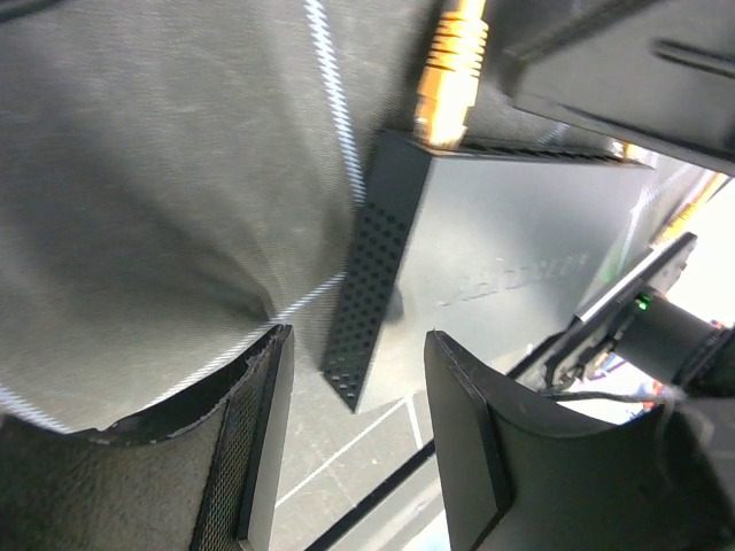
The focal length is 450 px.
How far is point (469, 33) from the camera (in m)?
0.12
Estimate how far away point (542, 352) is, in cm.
34.3
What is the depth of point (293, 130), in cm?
11.8
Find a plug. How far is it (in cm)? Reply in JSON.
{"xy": [448, 69], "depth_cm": 12.4}
